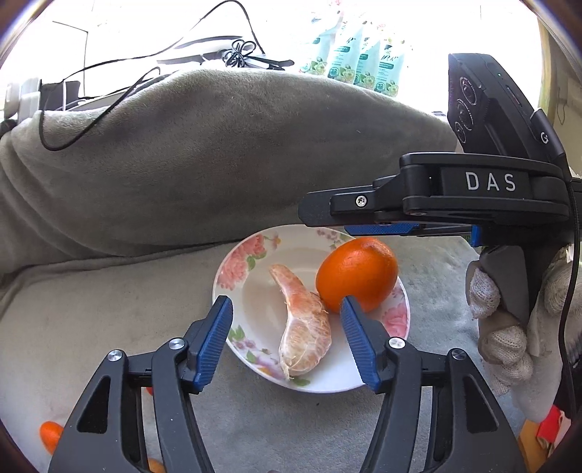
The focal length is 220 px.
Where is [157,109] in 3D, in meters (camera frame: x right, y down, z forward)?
(-0.101, -0.103, 0.131)

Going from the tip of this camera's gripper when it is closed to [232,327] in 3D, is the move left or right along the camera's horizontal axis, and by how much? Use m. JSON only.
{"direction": "left", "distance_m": 0.040}

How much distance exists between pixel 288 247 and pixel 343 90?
18.6cm

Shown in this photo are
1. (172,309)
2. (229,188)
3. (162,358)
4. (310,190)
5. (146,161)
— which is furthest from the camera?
(310,190)

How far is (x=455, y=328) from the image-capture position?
189 millimetres

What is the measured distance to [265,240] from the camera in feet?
0.77

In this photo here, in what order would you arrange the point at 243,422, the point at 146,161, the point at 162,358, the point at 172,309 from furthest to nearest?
the point at 172,309, the point at 146,161, the point at 243,422, the point at 162,358

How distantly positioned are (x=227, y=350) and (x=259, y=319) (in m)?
0.04

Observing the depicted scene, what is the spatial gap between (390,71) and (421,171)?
49.5 cm

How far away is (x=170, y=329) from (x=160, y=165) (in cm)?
14.4

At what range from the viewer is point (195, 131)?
0.521ft

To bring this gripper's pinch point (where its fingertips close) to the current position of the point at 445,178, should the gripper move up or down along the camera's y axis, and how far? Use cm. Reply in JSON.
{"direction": "up", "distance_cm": 5.5}

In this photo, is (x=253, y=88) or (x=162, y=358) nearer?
(x=162, y=358)

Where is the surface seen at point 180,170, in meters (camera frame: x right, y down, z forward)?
(-0.093, -0.062, 0.173)

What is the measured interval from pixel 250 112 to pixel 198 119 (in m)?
0.05

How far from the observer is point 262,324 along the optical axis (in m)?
0.18

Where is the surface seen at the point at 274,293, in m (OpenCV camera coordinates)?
(-0.012, 0.049, 0.208)

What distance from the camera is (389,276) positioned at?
169 mm

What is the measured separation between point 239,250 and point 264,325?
7.7 centimetres

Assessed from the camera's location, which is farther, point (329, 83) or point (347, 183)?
point (347, 183)

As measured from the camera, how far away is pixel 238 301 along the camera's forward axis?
180mm

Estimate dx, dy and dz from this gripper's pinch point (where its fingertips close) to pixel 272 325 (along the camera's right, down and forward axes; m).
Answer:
(-0.012, 0.037, 0.051)

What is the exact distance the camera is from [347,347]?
169 millimetres

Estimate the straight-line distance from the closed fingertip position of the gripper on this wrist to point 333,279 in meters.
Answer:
0.06

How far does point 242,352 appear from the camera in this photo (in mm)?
138

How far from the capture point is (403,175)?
65 mm

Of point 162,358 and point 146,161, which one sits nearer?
point 162,358
